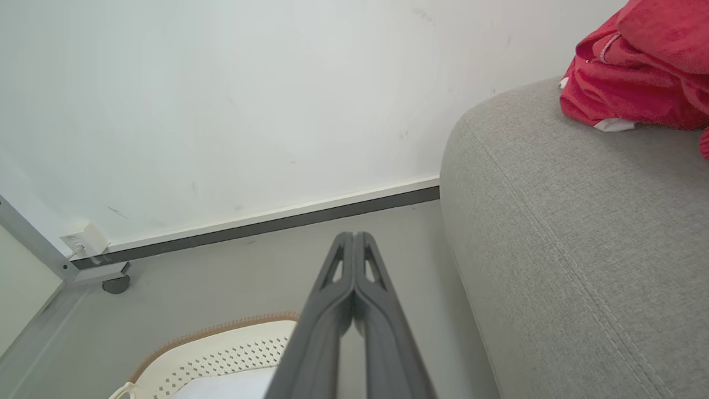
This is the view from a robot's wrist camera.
I'd like the distance from the camera to point (266, 288). Round it.
0.72 m
Say the depth of point (577, 295). Round it.
0.20 m
Checking: how far is point (515, 389) from my camera right now? Round it.
0.26 m
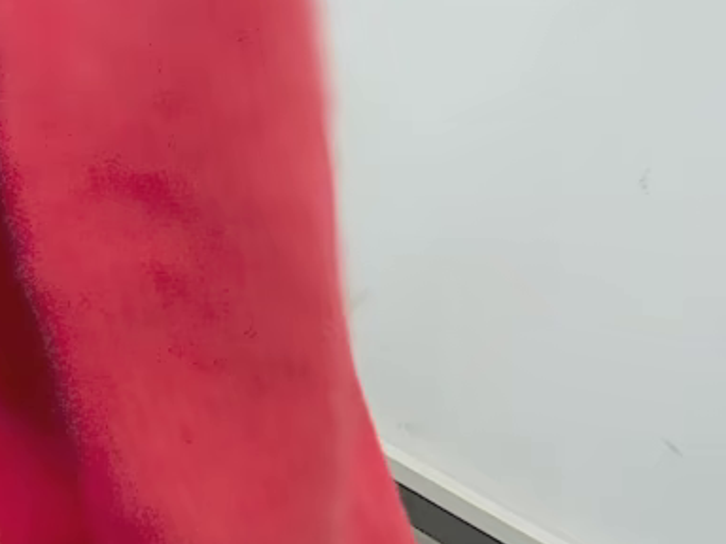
I'd like the distance from the camera to point (484, 223). Round it.
0.75 m
Say the depth of point (708, 138). Round it.
0.63 m
Checking: how far is point (475, 172) from my camera right now? Round it.
0.74 m
